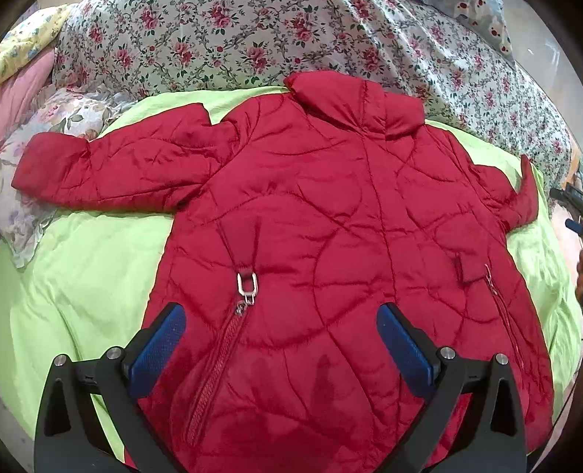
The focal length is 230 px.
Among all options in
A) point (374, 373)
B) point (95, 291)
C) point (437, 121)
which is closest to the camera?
point (374, 373)

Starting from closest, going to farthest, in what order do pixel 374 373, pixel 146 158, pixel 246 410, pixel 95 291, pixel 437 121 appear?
pixel 246 410
pixel 374 373
pixel 95 291
pixel 146 158
pixel 437 121

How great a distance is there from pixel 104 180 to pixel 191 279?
0.218 meters

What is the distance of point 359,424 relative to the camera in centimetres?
13.2

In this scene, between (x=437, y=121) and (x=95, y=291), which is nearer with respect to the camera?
(x=95, y=291)

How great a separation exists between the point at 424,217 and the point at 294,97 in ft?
0.852

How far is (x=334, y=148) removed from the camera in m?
0.295

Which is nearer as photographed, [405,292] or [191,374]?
[191,374]

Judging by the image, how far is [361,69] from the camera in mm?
344

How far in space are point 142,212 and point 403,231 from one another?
327 mm

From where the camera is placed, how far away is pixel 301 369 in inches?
6.19

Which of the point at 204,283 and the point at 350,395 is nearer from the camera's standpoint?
the point at 350,395

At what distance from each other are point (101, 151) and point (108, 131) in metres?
0.078

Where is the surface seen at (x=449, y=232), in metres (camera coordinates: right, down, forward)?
(0.207, -0.005, 0.245)

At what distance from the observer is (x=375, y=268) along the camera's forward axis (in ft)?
0.704

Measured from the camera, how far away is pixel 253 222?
0.710ft

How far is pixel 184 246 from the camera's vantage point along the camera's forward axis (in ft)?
0.672

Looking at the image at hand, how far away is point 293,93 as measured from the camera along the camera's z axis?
0.308 meters

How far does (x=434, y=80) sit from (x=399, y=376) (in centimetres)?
53.4

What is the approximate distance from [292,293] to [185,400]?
13.2 centimetres

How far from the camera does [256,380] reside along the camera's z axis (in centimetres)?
15.1

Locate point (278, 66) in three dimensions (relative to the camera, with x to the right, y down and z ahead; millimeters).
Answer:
(-20, -319, 338)

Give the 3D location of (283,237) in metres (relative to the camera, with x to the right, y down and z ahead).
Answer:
(-0.008, 0.001, 0.215)
